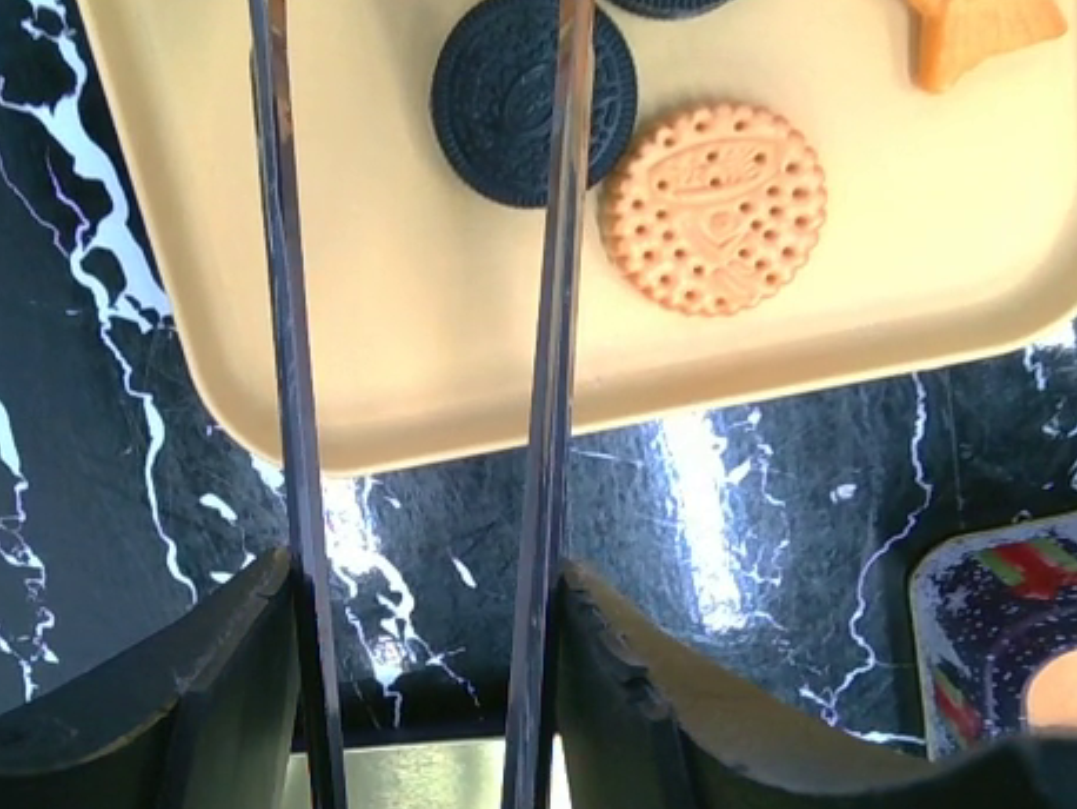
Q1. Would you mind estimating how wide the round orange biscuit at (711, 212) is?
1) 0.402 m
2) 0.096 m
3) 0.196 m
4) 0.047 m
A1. 4)

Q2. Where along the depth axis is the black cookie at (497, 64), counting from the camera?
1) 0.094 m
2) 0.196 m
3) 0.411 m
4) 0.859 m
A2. 2)

